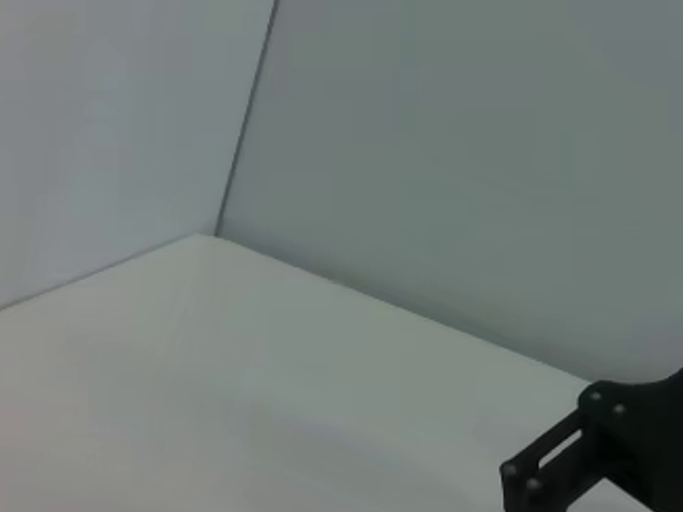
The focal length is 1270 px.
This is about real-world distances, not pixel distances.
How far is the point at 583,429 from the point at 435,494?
253mm

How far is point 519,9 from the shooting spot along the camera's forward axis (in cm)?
88.6

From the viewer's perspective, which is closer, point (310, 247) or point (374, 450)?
point (374, 450)

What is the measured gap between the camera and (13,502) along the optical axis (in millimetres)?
578

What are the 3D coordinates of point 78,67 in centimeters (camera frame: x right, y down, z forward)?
(-14.7, -10.5, 72.1)

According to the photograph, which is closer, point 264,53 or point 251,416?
point 251,416

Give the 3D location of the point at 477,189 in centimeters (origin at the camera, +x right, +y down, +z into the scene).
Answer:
(9.9, -4.9, 92.6)

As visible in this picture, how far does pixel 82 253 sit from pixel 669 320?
1.349 ft

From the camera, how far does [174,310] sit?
83.5 cm

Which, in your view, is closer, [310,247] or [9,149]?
[9,149]

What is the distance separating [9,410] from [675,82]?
489 mm

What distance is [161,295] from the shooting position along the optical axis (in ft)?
2.79

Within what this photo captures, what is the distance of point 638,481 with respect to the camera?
0.44m

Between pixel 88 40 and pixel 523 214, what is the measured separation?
1.148 ft

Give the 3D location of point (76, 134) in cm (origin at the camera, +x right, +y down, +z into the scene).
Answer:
(-15.4, -7.1, 74.7)

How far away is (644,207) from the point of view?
89.0 cm

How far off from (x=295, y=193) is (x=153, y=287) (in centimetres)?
15.9

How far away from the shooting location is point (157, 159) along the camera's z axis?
0.85 m

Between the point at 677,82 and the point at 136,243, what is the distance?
0.39m

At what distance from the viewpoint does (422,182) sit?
3.079ft

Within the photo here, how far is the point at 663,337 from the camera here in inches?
35.76
